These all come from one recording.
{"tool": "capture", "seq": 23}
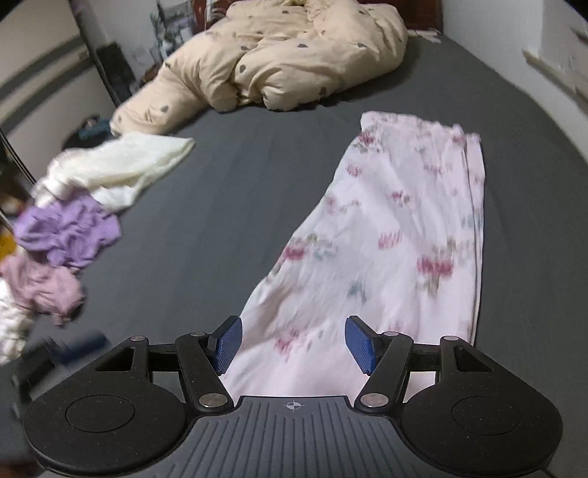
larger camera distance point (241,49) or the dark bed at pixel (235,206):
point (241,49)
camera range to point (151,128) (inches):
22.6
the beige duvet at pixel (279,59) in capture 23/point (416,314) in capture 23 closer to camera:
point (416,314) in capture 23
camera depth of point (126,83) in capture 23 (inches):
63.8
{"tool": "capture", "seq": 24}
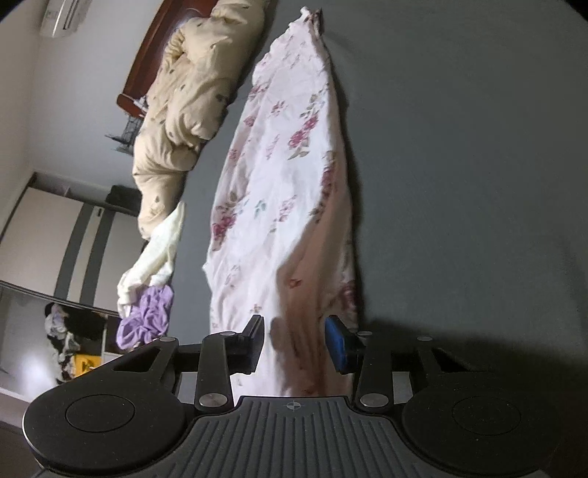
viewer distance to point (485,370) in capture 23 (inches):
2.4
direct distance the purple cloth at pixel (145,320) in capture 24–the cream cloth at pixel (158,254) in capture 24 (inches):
7.3
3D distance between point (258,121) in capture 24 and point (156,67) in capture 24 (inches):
65.3
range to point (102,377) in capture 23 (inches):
2.1
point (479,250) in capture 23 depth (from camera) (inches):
10.9
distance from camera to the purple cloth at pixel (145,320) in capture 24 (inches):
24.9
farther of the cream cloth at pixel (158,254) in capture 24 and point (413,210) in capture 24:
cream cloth at pixel (158,254) in capture 24
